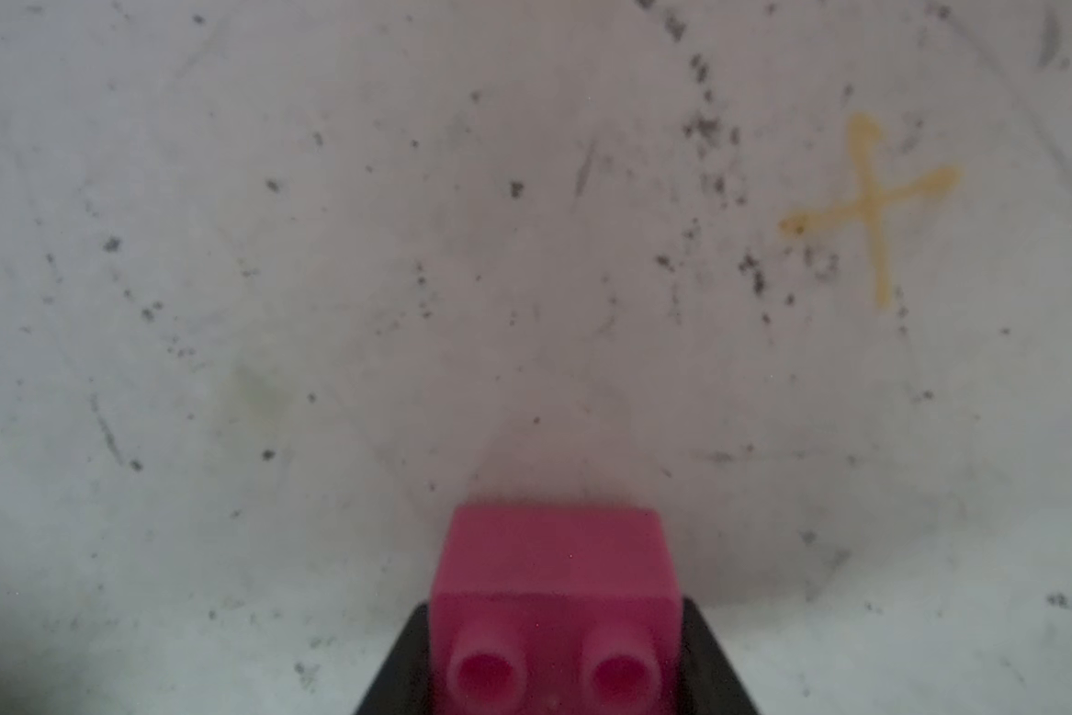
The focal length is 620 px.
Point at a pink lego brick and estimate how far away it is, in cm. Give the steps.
Location: (555, 596)
Edges: (431, 652), (678, 652)
Apparent size = 678 - 431 = 247 px
Real size ~ 3.3 cm
Depth = focal length * real size / apparent size = 620 * 3.3 / 247 = 8.3 cm
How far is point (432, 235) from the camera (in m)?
0.09
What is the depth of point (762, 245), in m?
0.09
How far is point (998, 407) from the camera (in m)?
0.10
